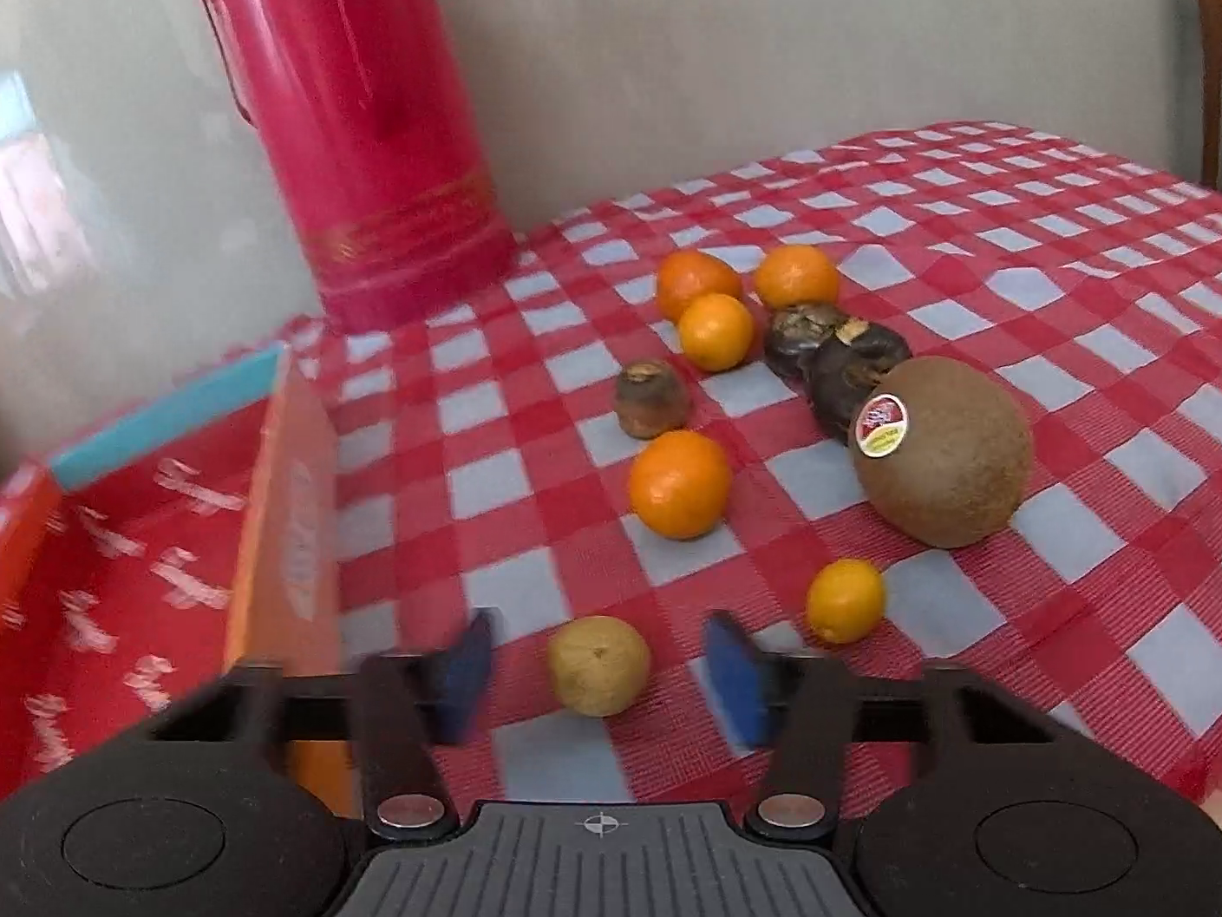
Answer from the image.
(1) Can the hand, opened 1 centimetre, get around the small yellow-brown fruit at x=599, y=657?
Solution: No
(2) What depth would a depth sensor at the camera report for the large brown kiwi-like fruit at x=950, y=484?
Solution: 15.5 centimetres from the camera.
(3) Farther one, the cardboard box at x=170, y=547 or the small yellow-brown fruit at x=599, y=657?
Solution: The cardboard box, I'd say.
